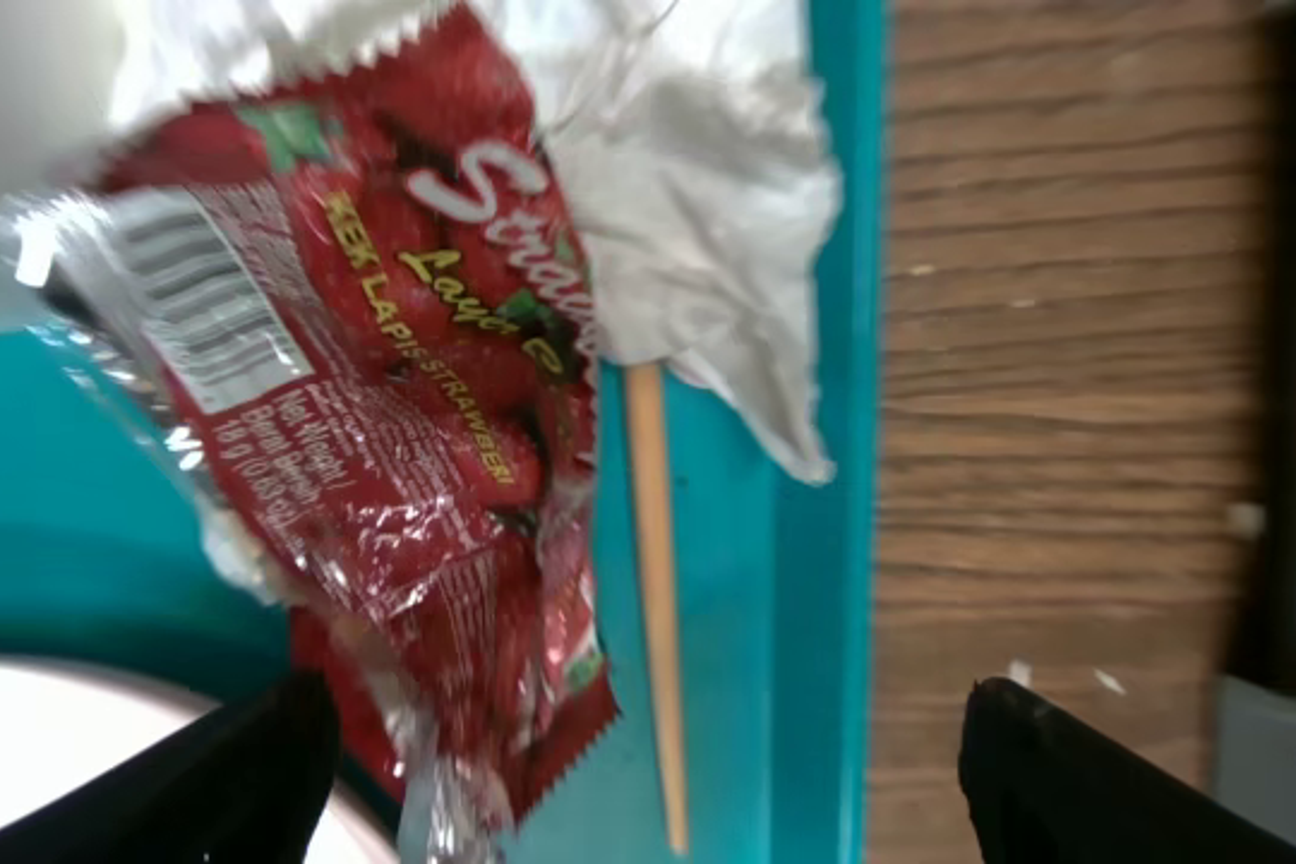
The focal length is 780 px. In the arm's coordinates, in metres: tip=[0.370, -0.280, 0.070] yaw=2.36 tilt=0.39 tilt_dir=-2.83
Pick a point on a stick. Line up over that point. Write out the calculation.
Stick: at (646, 411)
Where the gripper would land: (601, 595)
Gap right in the image ≈ 0.010 m
Gap up in the image ≈ 0.031 m
Image right, in the arm's axes = (cos(yaw), sin(yaw)) = (cos(2.36), sin(2.36)) = (-0.710, 0.704)
Image up, in the arm's axes = (-sin(yaw), cos(yaw)) = (-0.704, -0.710)
Move = gap right * image right + gap up * image up = 0.010 * (-0.710, 0.704) + 0.031 * (-0.704, -0.710) = (-0.029, -0.015) m
Goal = tip + move = (0.370, -0.280) + (-0.029, -0.015) = (0.341, -0.295) m
Distance to move = sqrt((-0.029)^2 + (-0.015)^2) = 0.033 m
Lined up to begin with (within 0.02 m)? 0.033 >= 0.02, so no
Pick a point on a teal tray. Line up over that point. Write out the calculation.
Teal tray: at (44, 565)
Where the gripper would land: (601, 595)
Gap right in the image ≈ -0.100 m
Gap up in the image ≈ 0.002 m
Image right, in the arm's axes = (cos(yaw), sin(yaw)) = (cos(2.36), sin(2.36)) = (-0.710, 0.704)
Image up, in the arm's axes = (-sin(yaw), cos(yaw)) = (-0.704, -0.710)
Move = gap right * image right + gap up * image up = -0.100 * (-0.710, 0.704) + 0.002 * (-0.704, -0.710) = (0.070, -0.072) m
Goal = tip + move = (0.370, -0.280) + (0.070, -0.072) = (0.440, -0.352) m
Distance to move = sqrt(0.070^2 + (-0.072)^2) = 0.100 m
Lined up to begin with (within 0.02 m)? 0.100 >= 0.02, so no
